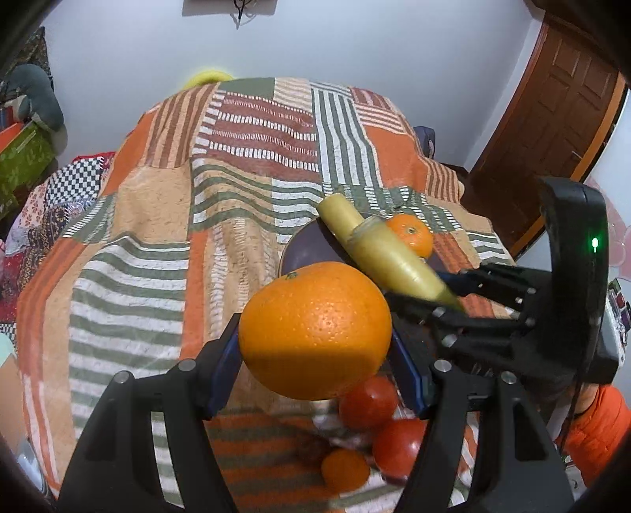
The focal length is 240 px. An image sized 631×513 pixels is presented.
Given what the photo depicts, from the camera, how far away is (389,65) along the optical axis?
38.98 inches

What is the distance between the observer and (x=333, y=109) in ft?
1.457

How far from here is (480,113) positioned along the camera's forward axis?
1.380 meters

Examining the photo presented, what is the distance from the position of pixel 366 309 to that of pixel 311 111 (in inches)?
17.90

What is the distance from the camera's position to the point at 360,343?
81mm

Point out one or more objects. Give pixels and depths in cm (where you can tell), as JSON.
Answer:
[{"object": "striped patchwork bedspread", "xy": [196, 236], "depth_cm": 24.8}, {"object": "small orange", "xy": [345, 469]}, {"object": "brown door", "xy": [552, 118]}]

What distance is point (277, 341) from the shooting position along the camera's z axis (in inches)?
3.06

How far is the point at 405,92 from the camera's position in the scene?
1.159m

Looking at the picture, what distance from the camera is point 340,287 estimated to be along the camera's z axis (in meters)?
0.087

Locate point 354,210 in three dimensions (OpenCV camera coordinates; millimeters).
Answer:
(40, -47, 253)

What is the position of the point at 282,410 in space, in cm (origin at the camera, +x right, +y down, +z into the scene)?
(-2.6, 11.9, 15.7)

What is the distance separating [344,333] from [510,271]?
0.164 m

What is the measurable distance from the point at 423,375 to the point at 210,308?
187mm

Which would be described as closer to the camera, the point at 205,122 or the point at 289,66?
the point at 205,122

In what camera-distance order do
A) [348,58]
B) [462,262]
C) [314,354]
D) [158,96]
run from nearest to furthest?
[314,354]
[462,262]
[158,96]
[348,58]

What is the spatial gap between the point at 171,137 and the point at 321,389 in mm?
374

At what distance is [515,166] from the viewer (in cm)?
136.5

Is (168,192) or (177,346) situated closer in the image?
(177,346)
